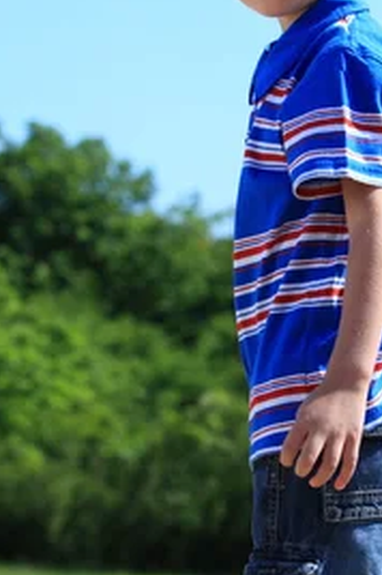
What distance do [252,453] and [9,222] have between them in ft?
153

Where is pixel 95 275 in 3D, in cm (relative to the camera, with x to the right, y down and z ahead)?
(-245, -30, 4747)

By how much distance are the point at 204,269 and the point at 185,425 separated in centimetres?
1898

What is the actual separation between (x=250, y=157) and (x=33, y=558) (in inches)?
905

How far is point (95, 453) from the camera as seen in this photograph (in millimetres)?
27100

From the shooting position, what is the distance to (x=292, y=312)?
113 inches

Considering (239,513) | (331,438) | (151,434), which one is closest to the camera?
(331,438)

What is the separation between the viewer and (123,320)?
4248 cm

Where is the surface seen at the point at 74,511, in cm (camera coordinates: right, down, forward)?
(-159, 304, 2503)

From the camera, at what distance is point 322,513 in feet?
9.08

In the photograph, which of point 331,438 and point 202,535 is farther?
point 202,535

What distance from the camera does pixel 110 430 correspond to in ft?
110

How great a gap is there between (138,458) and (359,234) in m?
22.7

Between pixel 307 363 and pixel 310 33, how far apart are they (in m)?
0.53

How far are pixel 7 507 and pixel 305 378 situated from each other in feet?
76.8

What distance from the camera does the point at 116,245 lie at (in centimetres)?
4800

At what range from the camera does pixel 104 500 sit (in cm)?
2467

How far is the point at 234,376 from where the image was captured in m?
32.6

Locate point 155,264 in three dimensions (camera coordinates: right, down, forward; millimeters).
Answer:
(-886, -562, 46377)

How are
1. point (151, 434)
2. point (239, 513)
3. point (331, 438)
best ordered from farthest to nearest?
point (151, 434)
point (239, 513)
point (331, 438)

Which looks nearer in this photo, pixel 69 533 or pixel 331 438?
pixel 331 438

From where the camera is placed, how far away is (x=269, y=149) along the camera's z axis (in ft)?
9.69

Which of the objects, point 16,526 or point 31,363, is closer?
point 16,526
